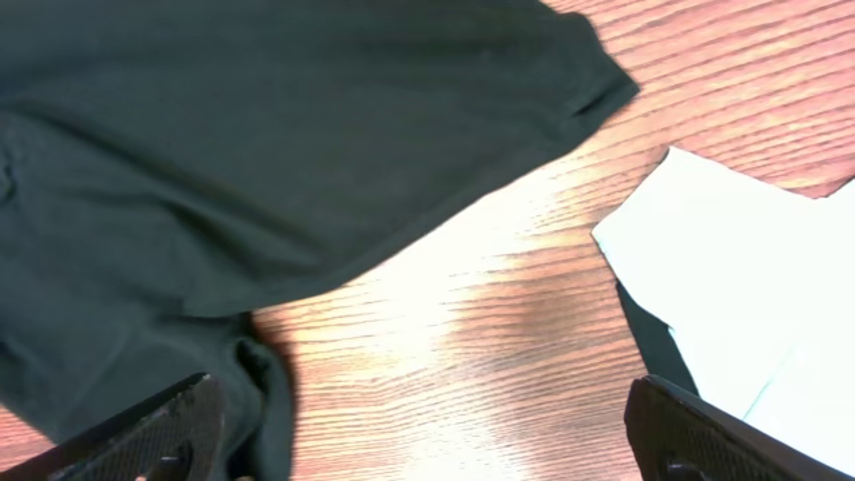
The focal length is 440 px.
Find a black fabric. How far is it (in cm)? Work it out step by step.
Location: (655, 341)
Opposite edges: (638, 347), (669, 333)
Size in pixels = √((669 − 638)² + (347 − 333)²) = 34 px
Actual size ≈ 2.0 cm
Depth = focal length × actual size ÷ size in pixels = 440 × 2.0 ÷ 34 = 25.9 cm
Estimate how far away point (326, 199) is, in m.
0.300
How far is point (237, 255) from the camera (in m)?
0.310
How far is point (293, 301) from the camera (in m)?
0.309
